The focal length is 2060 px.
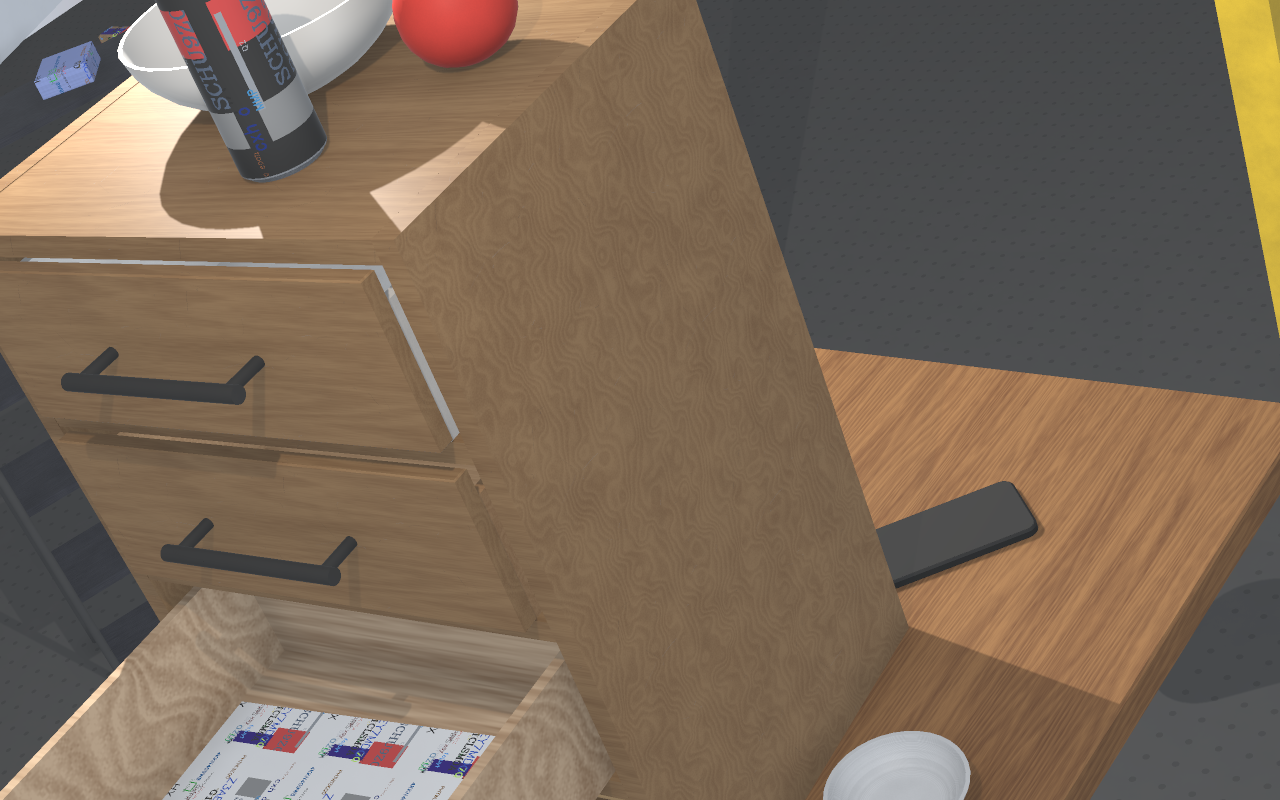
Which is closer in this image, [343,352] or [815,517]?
[343,352]

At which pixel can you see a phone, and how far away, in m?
(955, 532), 1.562 m

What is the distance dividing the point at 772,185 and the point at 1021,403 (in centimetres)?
220.0

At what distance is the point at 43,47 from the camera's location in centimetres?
603.2

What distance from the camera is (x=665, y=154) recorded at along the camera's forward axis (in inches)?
48.07

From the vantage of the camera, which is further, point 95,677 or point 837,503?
point 95,677

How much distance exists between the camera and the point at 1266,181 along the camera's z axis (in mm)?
2673

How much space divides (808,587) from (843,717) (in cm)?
11.0

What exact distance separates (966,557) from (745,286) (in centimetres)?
35.3

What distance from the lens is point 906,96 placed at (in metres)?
3.96

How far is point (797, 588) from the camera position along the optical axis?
54.01 inches

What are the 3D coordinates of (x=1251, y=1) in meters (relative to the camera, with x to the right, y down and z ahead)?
(0.748, -0.488, 2.522)

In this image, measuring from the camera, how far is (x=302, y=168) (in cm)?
114.6

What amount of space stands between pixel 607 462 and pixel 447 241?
18.9cm

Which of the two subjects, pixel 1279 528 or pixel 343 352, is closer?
pixel 343 352

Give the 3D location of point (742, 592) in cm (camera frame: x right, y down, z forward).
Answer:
(6.5, 12.3, 131.7)

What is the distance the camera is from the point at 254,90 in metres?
1.11

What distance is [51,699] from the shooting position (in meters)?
3.23
